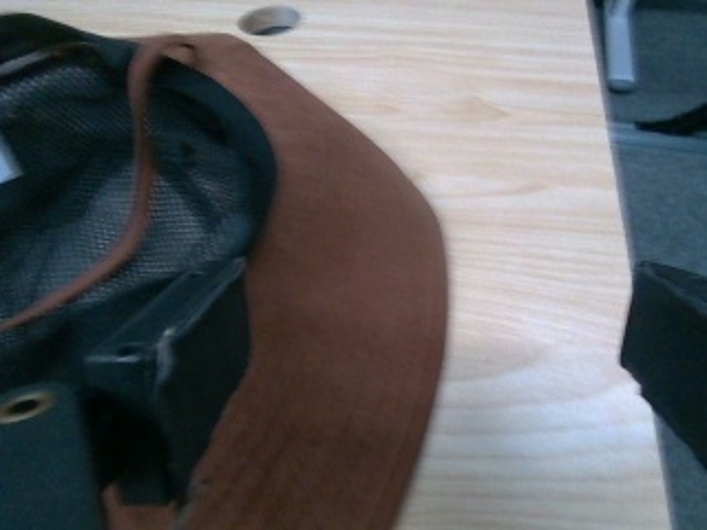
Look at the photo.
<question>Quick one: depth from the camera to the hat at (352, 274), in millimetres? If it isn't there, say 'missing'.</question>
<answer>199</answer>
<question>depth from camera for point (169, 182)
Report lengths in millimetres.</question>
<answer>225</answer>
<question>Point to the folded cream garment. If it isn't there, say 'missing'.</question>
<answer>missing</answer>
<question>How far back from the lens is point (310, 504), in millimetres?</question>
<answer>163</answer>
